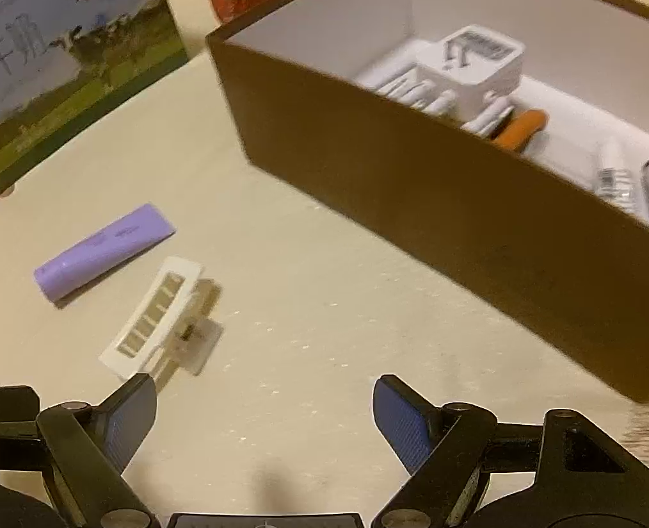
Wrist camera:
[request] Let me know the depth of the spot at pixel (474, 282).
[reply] Looks like 276 mm.
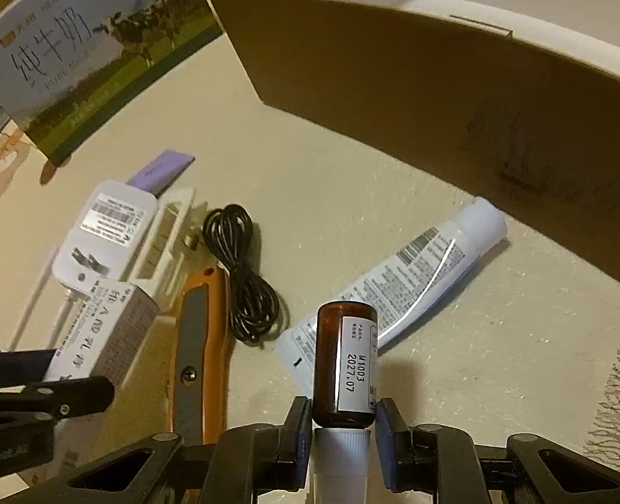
[request] Let me know the depth of the spot at pixel (119, 57).
[reply] Looks like 447 mm.
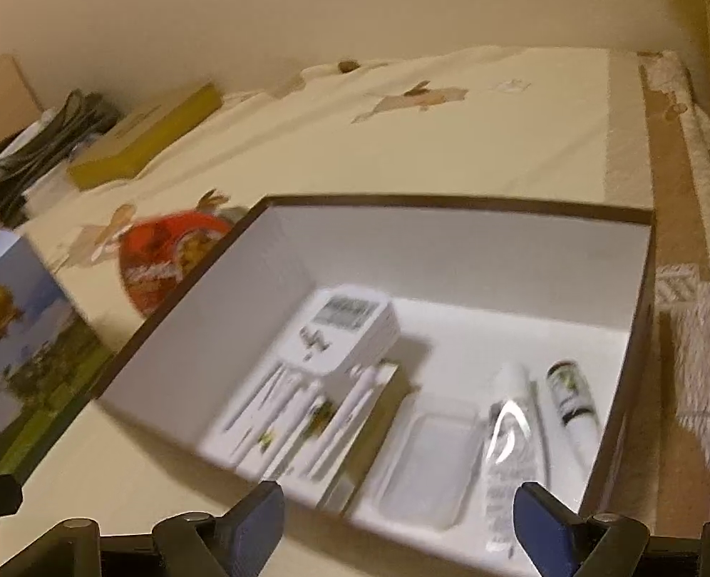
[request] Let me know the depth of the spot at pixel (705, 252).
[reply] Looks like 396 mm.
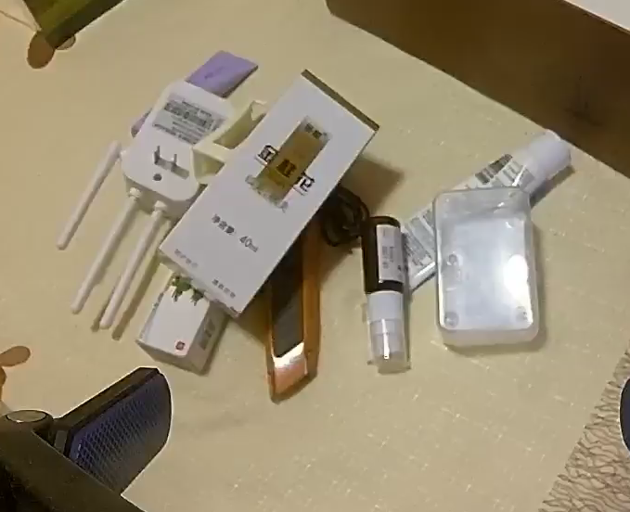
[request] Let me know the depth of the spot at pixel (419, 64).
[reply] Looks like 501 mm.
